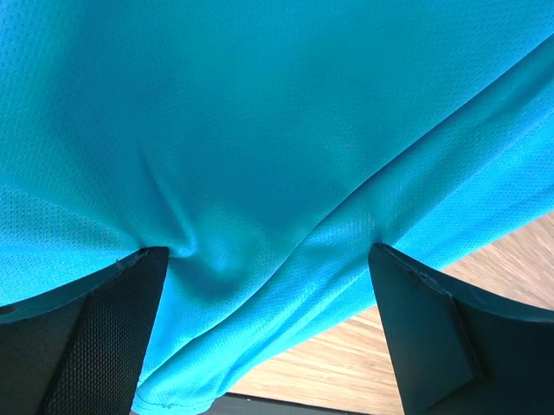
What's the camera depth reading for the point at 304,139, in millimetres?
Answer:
123
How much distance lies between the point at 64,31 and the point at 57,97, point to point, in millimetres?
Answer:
19
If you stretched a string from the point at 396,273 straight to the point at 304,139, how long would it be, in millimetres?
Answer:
58
